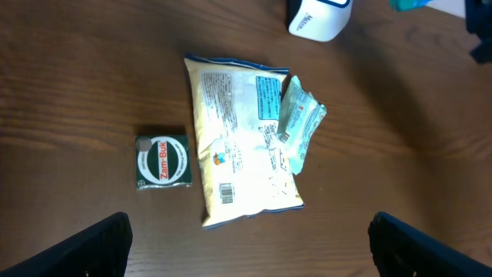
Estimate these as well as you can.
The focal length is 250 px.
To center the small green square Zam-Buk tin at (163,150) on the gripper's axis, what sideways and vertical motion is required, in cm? left: 10.0 centimeters, down: 6.9 centimeters
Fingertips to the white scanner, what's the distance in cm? 37.7 centimeters
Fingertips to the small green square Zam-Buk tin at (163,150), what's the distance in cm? 22.3 centimeters
